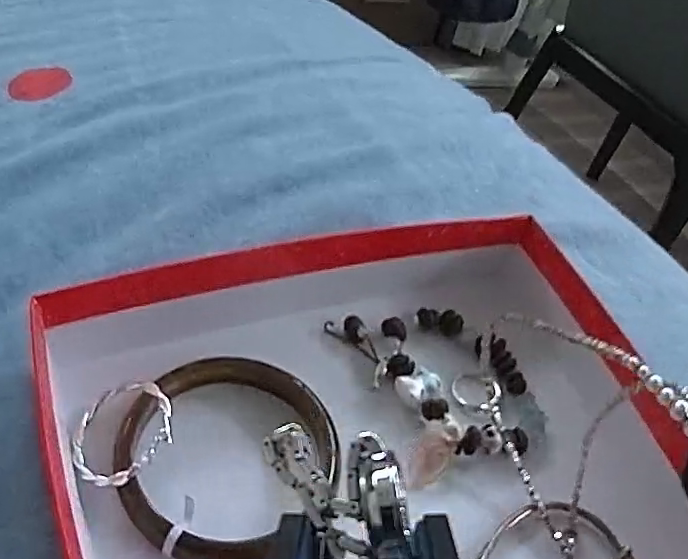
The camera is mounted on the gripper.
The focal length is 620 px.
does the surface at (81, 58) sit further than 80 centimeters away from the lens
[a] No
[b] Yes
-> a
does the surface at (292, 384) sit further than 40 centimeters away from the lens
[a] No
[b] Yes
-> a
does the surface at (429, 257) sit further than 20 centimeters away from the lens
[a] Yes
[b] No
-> a
